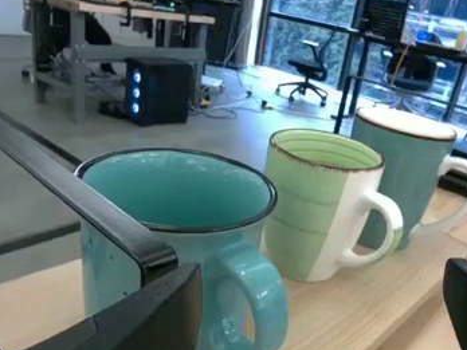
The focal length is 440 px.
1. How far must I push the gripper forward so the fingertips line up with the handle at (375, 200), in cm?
Around 19.7 cm to go.
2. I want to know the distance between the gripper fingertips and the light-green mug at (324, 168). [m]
0.193 m away.
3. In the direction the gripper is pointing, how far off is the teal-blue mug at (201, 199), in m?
0.175 m along the approach axis.
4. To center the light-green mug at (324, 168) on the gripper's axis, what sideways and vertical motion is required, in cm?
The gripper should go 1.8 cm to the right and 2.3 cm down.
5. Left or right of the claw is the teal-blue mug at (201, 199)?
Confirmed: left.
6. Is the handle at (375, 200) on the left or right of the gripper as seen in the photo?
From what I can see, right.
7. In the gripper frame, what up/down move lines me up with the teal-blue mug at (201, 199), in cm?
The TCP, moving up or down in the gripper's frame to center on the teal-blue mug at (201, 199), needs to go 4.0 cm down.
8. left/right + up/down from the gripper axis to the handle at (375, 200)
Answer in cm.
The in-plane displacement from the gripper axis to the handle at (375, 200) amounts to 5.6 cm to the right and 4.8 cm down.
